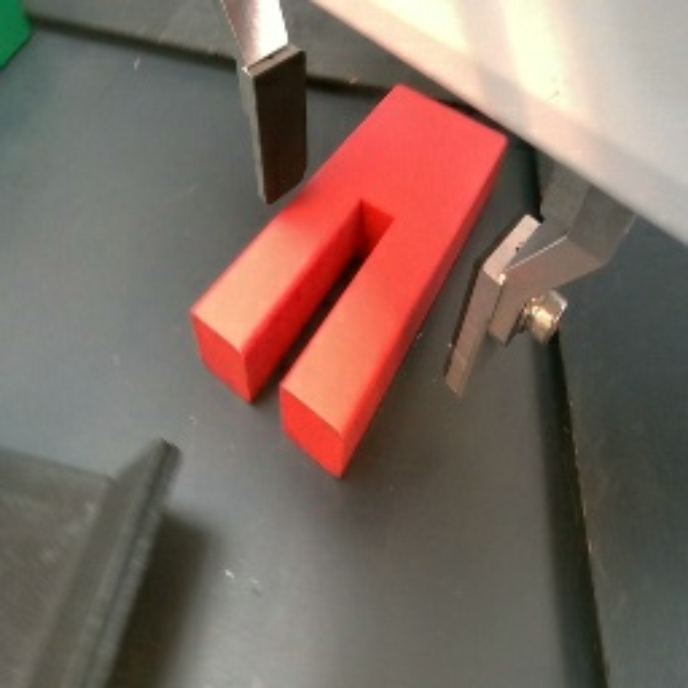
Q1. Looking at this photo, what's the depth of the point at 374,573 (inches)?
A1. 5.1 in

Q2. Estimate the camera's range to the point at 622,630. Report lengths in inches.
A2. 4.4 in

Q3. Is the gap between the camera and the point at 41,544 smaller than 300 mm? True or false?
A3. true

